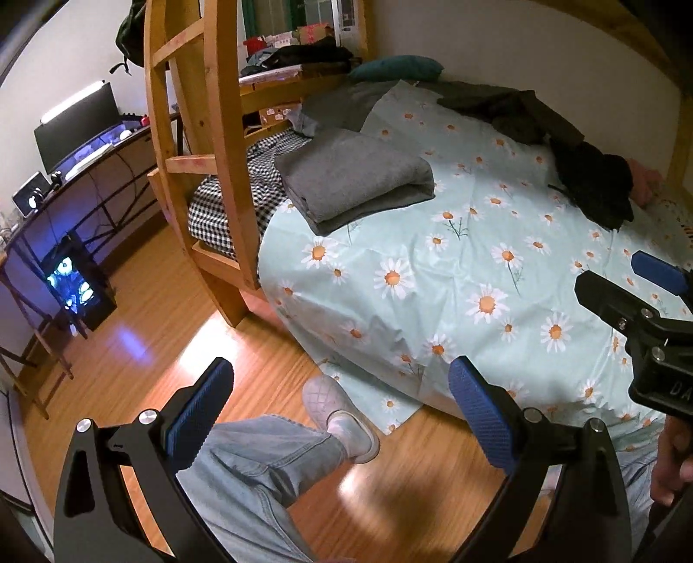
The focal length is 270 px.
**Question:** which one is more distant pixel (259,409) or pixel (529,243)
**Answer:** Pixel (259,409).

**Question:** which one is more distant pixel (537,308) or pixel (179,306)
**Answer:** Pixel (179,306).

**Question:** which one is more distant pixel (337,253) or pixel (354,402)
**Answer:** Pixel (354,402).

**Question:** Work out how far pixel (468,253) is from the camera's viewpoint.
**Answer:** 394 mm.

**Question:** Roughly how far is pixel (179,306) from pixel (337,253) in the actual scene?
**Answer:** 923 mm.

